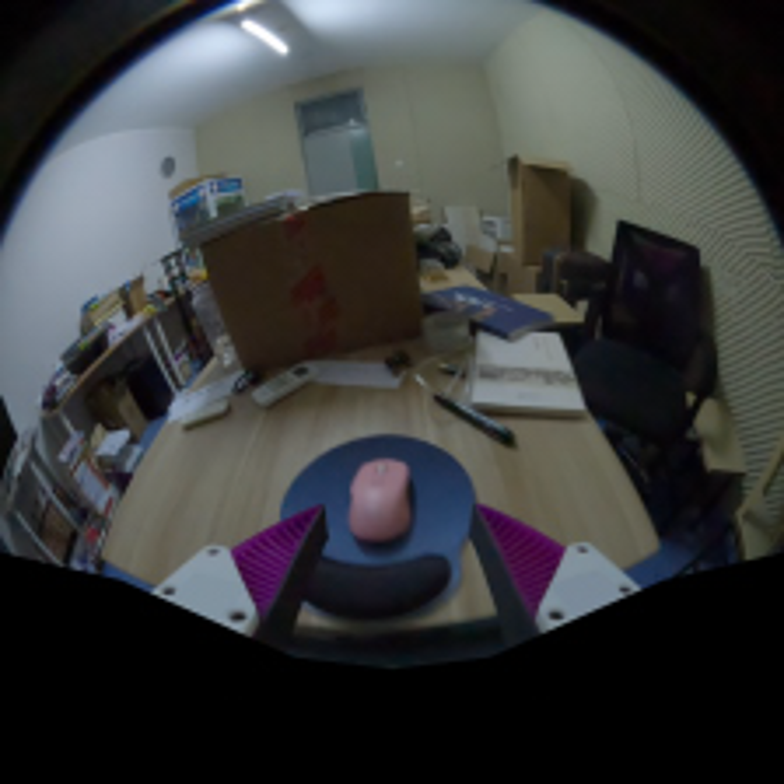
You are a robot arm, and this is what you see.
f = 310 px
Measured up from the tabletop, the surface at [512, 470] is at 0.0 centimeters.
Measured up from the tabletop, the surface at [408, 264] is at 15.9 centimeters.
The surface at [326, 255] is 21.0 centimeters above the tabletop.
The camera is 30.2 centimeters above the tabletop.
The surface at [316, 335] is 5.3 centimeters above the tabletop.
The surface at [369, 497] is 4.3 centimeters above the tabletop.
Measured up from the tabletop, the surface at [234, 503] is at 0.0 centimeters.
